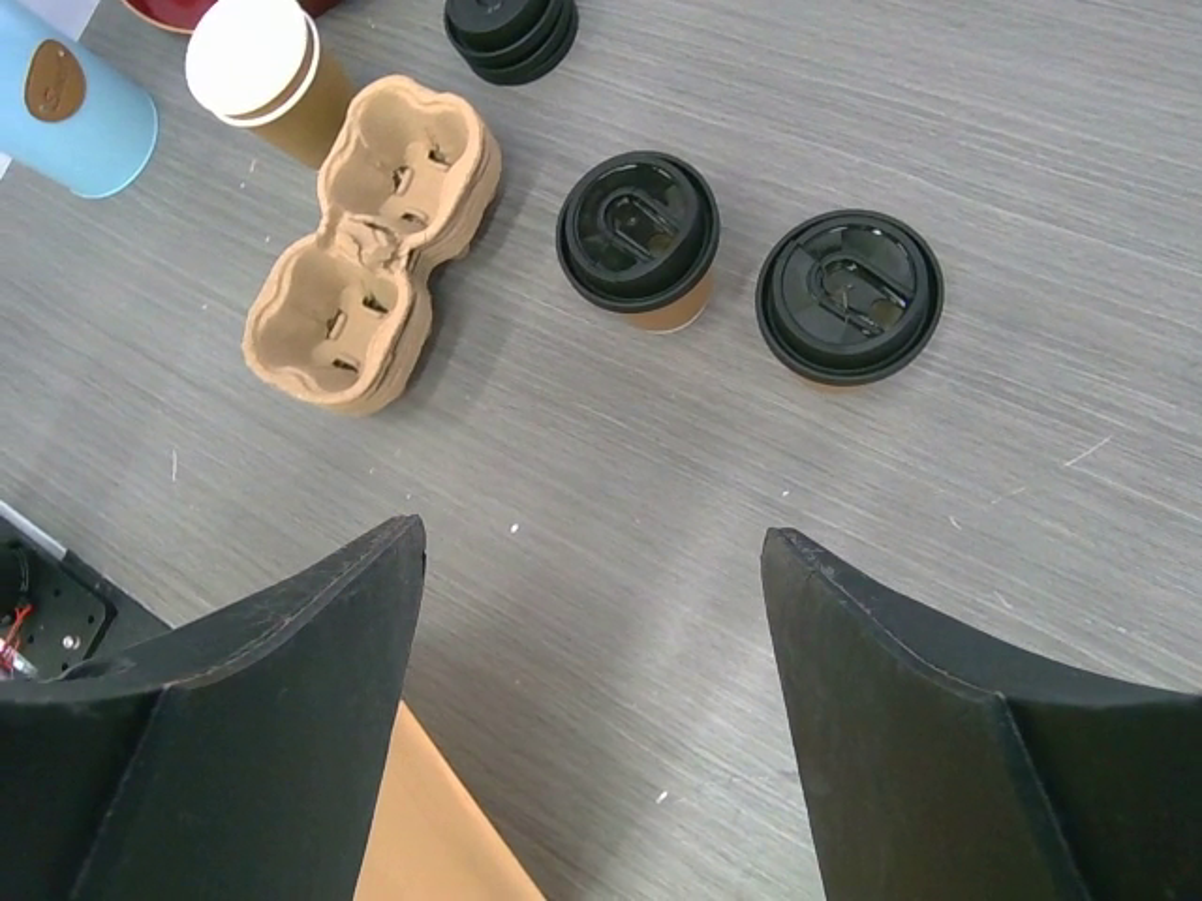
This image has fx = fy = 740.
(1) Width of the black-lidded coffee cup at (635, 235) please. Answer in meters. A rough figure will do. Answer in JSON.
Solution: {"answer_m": 0.08}
